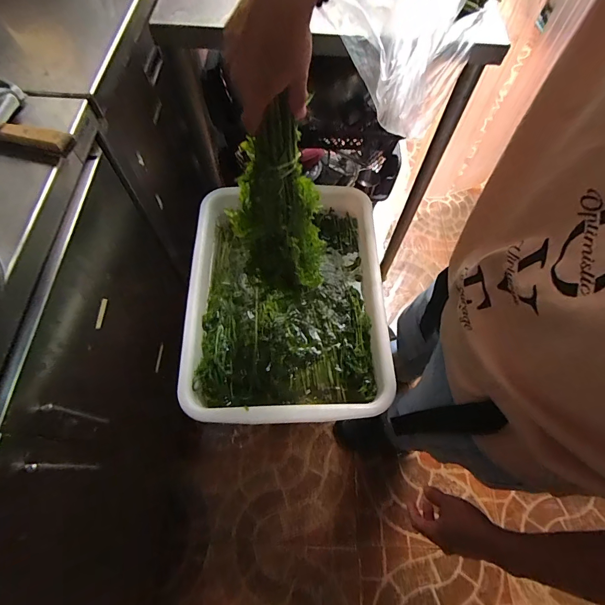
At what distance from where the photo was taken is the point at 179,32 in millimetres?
587

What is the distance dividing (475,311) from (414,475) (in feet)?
2.95

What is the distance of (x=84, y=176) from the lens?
0.49 metres

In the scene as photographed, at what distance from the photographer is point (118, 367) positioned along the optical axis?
2.351 ft

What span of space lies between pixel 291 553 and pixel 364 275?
30.84 inches

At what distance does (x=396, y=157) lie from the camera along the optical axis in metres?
1.16

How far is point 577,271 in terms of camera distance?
204 millimetres

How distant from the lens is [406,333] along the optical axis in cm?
79.8

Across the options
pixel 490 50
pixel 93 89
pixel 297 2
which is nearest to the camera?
pixel 297 2

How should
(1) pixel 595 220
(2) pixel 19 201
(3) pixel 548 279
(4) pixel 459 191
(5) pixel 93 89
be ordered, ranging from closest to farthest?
1. (1) pixel 595 220
2. (3) pixel 548 279
3. (2) pixel 19 201
4. (5) pixel 93 89
5. (4) pixel 459 191

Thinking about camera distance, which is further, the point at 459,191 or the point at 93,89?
the point at 459,191

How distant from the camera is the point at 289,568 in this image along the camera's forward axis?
0.94 meters

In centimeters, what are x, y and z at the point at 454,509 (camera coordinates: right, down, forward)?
(18.1, 24.7, 42.4)

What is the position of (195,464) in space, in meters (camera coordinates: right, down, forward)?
(-0.295, 0.445, 0.975)

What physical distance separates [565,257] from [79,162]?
1.801ft

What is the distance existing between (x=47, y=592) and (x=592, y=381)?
1.10 meters

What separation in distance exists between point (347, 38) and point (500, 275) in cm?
51.7

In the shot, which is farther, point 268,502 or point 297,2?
point 268,502

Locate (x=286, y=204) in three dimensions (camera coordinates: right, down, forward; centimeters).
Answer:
(-2.0, -11.9, 42.9)

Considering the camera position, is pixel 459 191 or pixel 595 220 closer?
pixel 595 220

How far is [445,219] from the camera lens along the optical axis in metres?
1.48

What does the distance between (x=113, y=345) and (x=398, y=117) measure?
663 mm

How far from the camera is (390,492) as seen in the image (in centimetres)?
101.0
